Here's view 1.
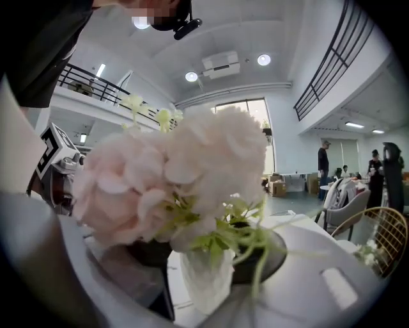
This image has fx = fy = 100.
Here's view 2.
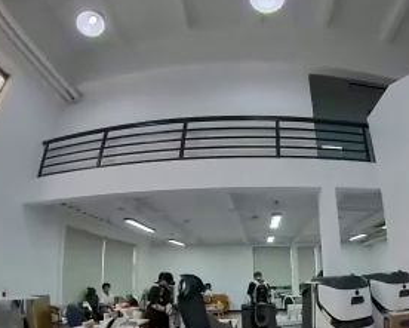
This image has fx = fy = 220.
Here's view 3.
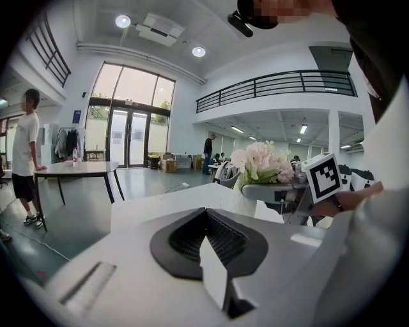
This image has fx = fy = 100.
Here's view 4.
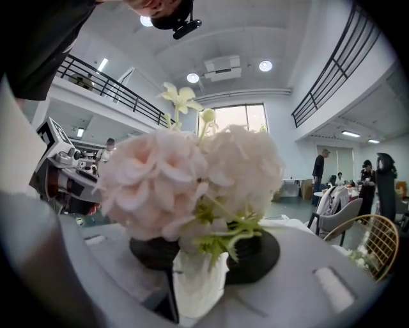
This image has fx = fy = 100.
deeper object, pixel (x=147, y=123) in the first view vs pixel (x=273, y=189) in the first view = pixel (x=147, y=123) in the first view
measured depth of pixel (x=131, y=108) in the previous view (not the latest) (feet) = 10.6
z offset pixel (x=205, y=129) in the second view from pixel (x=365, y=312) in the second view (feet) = 8.7
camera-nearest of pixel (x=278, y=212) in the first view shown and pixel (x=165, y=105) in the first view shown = pixel (x=278, y=212) in the first view shown
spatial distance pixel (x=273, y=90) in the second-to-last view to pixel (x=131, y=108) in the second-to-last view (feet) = 17.3
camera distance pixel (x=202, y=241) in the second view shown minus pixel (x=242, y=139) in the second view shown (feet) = 11.0
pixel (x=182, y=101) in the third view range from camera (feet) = 14.3
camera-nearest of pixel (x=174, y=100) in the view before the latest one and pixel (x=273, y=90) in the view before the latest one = pixel (x=273, y=90) in the view before the latest one
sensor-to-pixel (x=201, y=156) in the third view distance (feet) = 17.7
